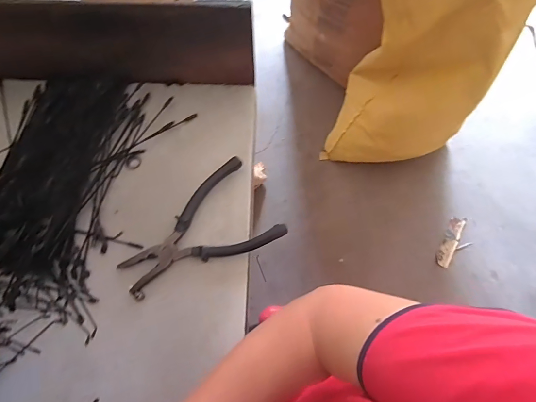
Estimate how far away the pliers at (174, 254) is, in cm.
38.0
